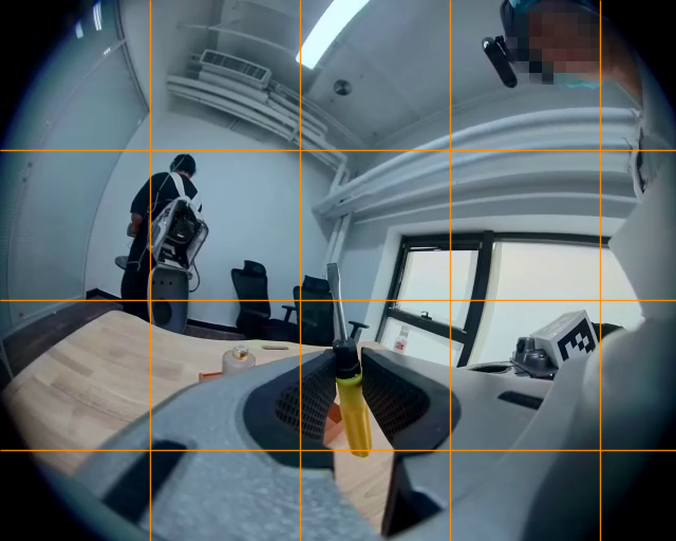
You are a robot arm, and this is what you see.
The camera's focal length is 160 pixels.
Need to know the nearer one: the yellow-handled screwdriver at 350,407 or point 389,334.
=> the yellow-handled screwdriver at 350,407
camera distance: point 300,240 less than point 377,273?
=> no
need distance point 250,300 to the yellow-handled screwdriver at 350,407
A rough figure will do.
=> 6 feet
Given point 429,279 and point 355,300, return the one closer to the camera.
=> point 429,279
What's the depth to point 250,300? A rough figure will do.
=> 5 feet
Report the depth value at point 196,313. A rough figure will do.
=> 5 feet
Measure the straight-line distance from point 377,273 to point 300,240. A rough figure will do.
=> 4 feet
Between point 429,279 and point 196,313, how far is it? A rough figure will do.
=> 9 feet
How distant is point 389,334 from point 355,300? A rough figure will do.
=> 2 feet
